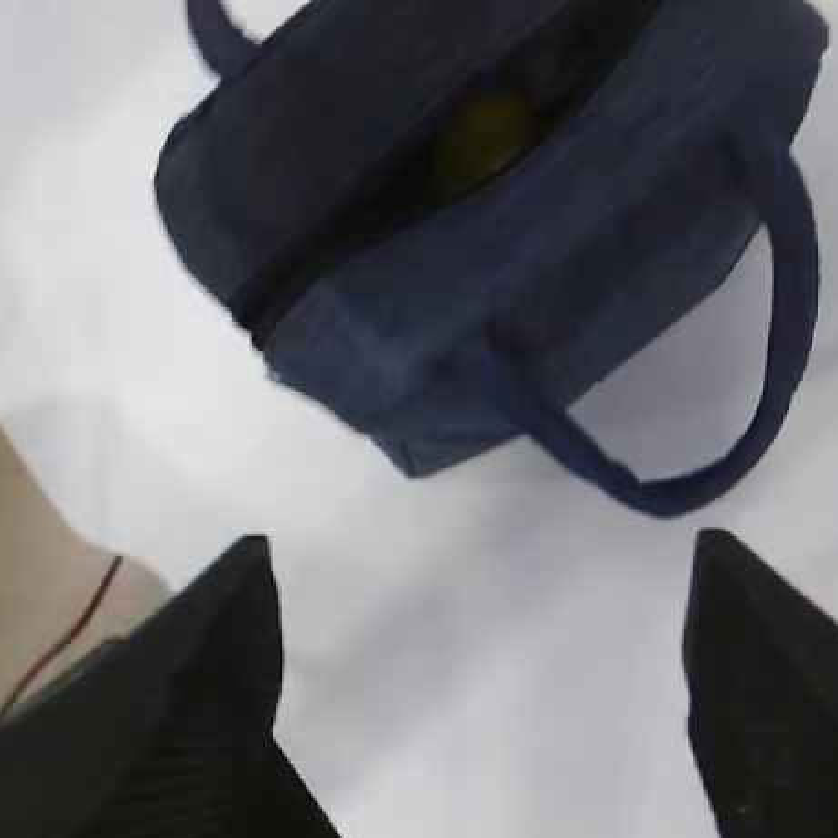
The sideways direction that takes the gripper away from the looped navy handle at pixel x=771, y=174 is left.
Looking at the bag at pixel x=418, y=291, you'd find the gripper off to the right in this shot.
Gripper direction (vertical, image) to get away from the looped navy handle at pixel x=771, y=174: down.
